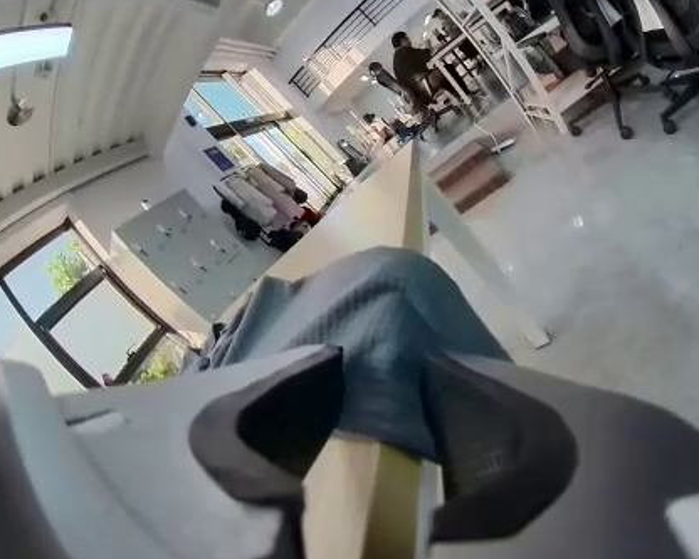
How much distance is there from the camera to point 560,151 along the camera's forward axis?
3.648 ft

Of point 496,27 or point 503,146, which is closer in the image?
point 496,27

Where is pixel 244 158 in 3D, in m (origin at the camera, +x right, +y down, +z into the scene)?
(-1.991, -2.132, 4.173)

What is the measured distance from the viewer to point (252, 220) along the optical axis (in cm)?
308.5

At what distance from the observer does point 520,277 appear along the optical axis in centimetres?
100.3

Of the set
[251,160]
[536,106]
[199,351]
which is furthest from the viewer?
[251,160]

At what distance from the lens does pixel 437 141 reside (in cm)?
236.3

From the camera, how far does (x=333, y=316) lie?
128mm

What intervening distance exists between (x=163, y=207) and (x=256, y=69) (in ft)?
18.73

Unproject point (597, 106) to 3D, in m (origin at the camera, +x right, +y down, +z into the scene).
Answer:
(1.474, -0.965, 0.841)

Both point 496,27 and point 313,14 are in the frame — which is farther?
point 313,14

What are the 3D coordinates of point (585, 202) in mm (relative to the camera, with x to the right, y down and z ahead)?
(1097, -312, 840)

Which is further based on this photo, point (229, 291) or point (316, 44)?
point (316, 44)

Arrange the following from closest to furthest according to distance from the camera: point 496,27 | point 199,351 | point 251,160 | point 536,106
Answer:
point 199,351 → point 496,27 → point 536,106 → point 251,160

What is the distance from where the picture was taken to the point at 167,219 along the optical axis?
211.4 centimetres

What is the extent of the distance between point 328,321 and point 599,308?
985 millimetres

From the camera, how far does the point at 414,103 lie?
2494mm

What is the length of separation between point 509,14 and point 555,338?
1889mm

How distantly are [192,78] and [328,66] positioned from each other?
4.91 metres

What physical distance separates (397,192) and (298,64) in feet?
25.52

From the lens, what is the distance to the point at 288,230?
3354mm

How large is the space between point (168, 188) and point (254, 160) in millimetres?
2124

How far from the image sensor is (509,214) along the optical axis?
125.8 centimetres
